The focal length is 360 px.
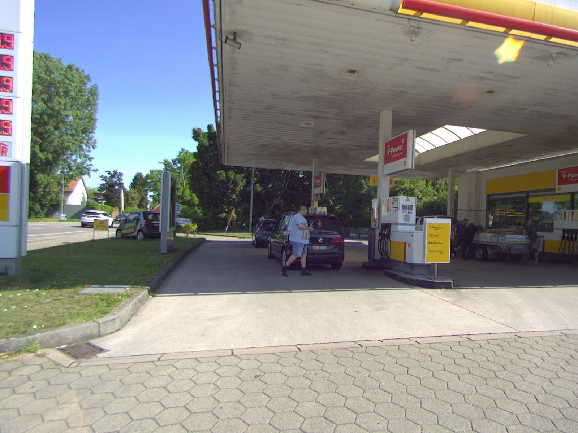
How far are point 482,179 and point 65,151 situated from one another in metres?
59.9

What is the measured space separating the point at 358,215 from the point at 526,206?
74.7ft

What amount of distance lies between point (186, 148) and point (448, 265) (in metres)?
53.7

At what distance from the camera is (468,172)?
68.9 ft

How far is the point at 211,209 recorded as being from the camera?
3867 centimetres

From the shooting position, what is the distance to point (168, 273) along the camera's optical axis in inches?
345

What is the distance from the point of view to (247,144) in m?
17.9

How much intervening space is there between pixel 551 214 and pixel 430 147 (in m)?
6.90

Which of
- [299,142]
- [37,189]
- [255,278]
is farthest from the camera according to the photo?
[37,189]

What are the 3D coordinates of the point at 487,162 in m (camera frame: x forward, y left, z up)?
(19.25, -11.13, 2.92)

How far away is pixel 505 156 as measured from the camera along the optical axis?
682 inches

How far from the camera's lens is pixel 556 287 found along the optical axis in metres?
7.79

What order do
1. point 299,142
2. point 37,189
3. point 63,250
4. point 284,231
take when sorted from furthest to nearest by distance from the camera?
1. point 37,189
2. point 299,142
3. point 63,250
4. point 284,231

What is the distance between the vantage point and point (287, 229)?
906cm

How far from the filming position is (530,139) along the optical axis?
13.8 metres

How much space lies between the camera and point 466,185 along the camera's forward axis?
2115 centimetres

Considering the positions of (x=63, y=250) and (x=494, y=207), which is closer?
(x=63, y=250)

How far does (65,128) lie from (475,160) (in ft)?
228

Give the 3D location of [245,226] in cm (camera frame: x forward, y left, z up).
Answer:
(4049, 480, -106)

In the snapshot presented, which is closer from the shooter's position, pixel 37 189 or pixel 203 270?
pixel 203 270

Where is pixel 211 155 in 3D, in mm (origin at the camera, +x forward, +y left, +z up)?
(36377, 7738, 5873)

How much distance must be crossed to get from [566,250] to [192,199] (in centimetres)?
4702

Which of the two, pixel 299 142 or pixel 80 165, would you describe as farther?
pixel 80 165
